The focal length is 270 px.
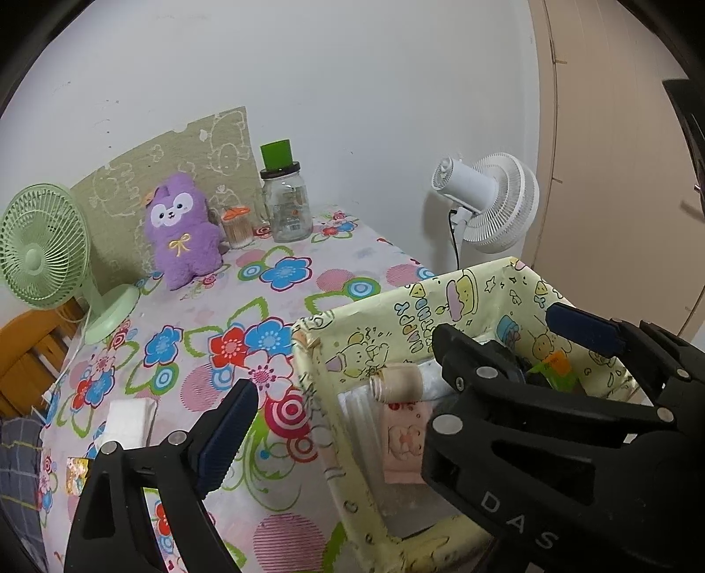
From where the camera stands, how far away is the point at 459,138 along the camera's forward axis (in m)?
0.67

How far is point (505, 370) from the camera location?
77 millimetres

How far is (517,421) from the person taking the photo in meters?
0.06

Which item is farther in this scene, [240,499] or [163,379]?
[163,379]

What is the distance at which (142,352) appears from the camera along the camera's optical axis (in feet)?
1.00

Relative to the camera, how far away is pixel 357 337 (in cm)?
19.0

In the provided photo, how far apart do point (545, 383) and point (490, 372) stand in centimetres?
11.2

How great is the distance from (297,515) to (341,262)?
1.123ft

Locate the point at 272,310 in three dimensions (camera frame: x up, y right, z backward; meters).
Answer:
(-0.002, -0.108, -0.345)

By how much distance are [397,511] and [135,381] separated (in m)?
0.35

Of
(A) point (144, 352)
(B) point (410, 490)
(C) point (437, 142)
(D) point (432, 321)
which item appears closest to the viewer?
(B) point (410, 490)

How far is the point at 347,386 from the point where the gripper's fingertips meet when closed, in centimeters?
9.3

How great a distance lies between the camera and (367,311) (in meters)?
0.18

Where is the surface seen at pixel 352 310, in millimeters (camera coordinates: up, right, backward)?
(-2, -2, -177)

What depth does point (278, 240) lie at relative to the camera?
1.608 ft

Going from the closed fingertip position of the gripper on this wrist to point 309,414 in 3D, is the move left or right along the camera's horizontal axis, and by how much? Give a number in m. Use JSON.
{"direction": "left", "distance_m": 0.022}

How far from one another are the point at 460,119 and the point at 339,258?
636mm

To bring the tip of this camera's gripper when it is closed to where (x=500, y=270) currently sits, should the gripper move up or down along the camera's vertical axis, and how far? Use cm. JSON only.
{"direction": "up", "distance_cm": 6.7}

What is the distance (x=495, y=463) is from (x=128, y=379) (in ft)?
1.36

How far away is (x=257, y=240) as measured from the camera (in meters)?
0.52

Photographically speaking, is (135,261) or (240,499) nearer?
(240,499)

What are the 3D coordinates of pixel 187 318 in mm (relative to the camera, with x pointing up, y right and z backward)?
(-16, -254, -353)

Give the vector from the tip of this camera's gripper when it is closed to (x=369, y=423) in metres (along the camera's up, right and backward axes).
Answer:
(-0.056, 0.011, -0.070)

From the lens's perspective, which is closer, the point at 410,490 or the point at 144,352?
the point at 410,490

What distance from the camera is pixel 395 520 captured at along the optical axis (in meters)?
0.14

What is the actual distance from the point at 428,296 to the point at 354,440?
0.401 ft

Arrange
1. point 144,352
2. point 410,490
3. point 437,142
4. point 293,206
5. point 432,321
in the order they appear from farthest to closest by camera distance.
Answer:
point 437,142
point 293,206
point 144,352
point 432,321
point 410,490
